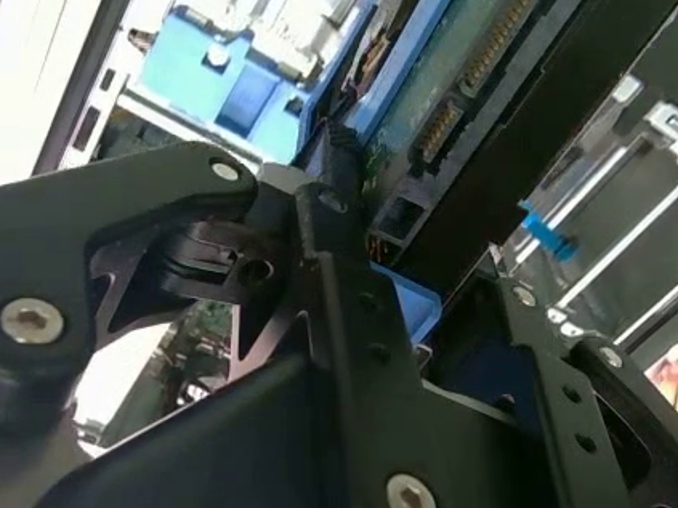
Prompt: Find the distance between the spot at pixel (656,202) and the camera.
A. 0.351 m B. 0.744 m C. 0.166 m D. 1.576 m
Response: A. 0.351 m

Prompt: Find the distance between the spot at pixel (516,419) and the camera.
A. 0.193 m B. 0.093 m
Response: B. 0.093 m

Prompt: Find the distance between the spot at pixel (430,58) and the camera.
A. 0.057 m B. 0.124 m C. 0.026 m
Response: B. 0.124 m

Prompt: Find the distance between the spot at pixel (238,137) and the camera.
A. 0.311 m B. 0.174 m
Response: A. 0.311 m

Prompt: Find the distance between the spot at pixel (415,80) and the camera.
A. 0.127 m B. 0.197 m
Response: A. 0.127 m

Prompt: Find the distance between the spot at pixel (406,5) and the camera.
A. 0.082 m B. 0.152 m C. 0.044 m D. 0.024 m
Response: B. 0.152 m

